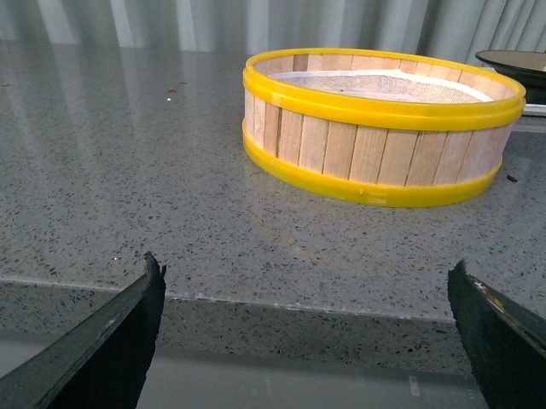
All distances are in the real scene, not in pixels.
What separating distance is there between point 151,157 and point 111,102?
0.173 metres

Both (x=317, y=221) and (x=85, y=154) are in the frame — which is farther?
(x=85, y=154)

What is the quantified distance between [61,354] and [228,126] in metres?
0.296

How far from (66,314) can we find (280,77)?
28.0 cm

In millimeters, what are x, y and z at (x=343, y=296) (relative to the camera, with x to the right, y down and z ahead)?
(32, 40, 154)

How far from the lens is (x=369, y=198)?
218mm

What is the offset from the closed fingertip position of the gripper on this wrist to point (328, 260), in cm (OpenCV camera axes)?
(2.0, 0.5, 7.4)

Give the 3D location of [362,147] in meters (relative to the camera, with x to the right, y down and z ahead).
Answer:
(0.053, -0.037, 0.204)

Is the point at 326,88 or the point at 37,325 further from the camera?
the point at 326,88

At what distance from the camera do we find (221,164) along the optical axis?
26.4 cm

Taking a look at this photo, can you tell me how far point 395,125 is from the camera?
191 mm

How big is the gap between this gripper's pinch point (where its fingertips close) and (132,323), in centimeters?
4.8

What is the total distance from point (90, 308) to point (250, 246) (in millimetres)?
81

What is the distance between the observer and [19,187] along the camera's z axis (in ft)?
0.732

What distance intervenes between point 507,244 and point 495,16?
0.667 meters

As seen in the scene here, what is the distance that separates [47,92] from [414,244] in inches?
18.04

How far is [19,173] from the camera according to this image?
0.239 meters

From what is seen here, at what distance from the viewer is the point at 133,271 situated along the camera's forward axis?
0.533 feet

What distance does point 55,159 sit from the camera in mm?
259

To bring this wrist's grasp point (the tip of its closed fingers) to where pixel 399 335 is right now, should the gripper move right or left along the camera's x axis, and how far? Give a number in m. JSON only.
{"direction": "right", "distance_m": 0.048}

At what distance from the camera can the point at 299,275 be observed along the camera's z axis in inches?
6.49

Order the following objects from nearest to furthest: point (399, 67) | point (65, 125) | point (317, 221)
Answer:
point (317, 221) < point (65, 125) < point (399, 67)

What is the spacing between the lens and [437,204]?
0.222 metres

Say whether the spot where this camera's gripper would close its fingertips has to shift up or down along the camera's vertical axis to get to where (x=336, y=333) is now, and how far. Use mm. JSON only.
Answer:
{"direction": "down", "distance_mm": 35}

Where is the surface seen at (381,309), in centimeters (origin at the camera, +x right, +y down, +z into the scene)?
(4.8, 4.4, 14.9)

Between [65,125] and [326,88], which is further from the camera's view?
[326,88]

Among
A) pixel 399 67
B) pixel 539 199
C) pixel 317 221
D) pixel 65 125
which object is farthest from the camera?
pixel 399 67
